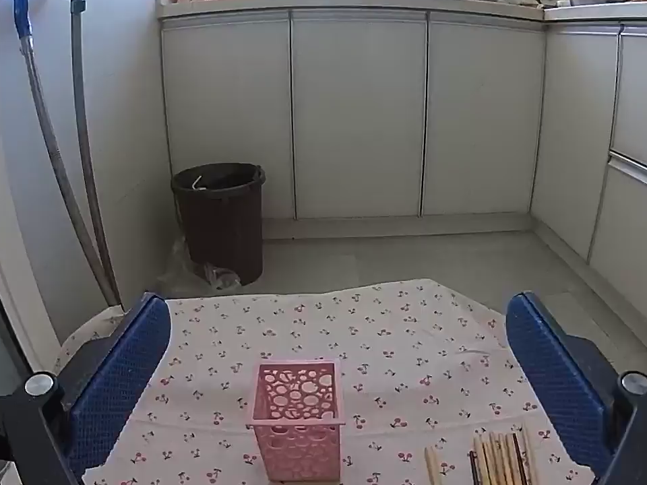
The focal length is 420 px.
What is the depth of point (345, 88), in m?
1.202
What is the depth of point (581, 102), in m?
1.009
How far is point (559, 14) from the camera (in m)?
1.039
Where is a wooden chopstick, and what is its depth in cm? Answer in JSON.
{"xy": [428, 455], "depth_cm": 33.6}
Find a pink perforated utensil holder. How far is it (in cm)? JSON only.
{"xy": [297, 409], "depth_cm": 36.1}
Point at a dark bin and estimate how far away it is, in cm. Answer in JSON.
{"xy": [218, 199], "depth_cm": 99.3}
